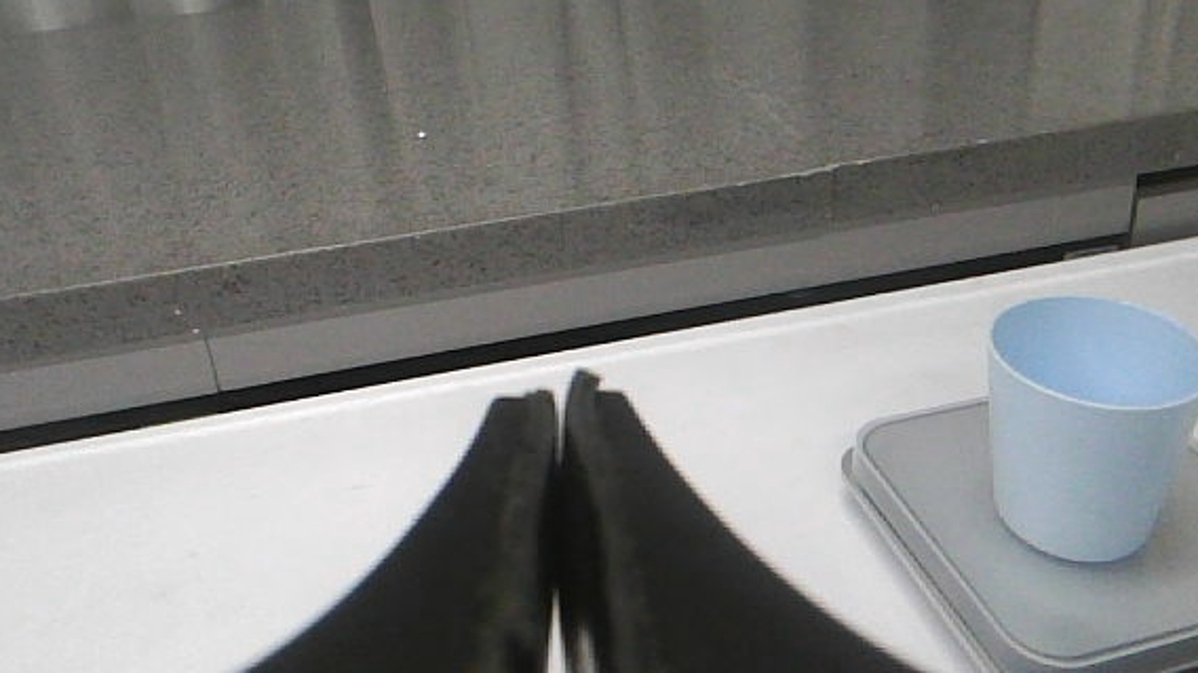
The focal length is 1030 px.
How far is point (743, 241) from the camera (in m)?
0.636
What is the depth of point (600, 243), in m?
0.605
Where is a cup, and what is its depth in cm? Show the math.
Pixel: (1099, 382)
Edges: (1100, 298), (1100, 560)
Size in the image = 560 - 298 = 262 px
Physical size ≈ 10.1 cm
Distance from the camera = focal length × physical size / size in the image = 1030 × 10.1 / 262 = 39.7 cm
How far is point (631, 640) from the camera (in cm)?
6.9
